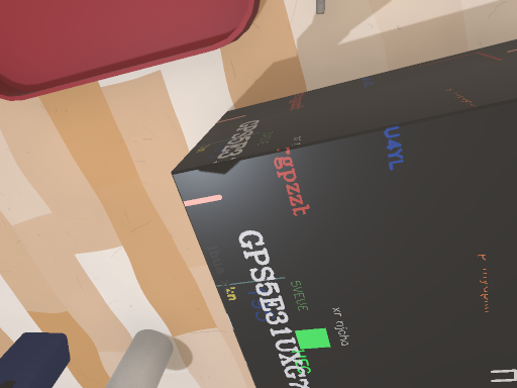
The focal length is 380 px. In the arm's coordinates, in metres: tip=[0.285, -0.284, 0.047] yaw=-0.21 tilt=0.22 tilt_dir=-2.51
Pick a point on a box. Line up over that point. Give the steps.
Box: pixel (369, 227)
Going straight down, the gripper lands at: (311, 222)
Error right in the image ~ 0.018 m
Error up in the image ~ 0.000 m
Image right, in the arm's axes = (cos(yaw), sin(yaw)) = (cos(-0.21), sin(-0.21)) = (0.978, -0.208)
Image up, in the arm's axes = (-sin(yaw), cos(yaw)) = (0.208, 0.978)
Move = error right * image right + error up * image up = 0.018 * (0.978, -0.208) + 0.000 * (0.208, 0.978) = (0.018, -0.004) m
Goal = tip + move = (0.285, -0.284) + (0.018, -0.004) = (0.303, -0.288) m
Distance to move = sqrt(0.018**2 + (-0.004)**2) = 0.018 m
Lined up already (within 0.02 m)? 0.018 < 0.02, so yes
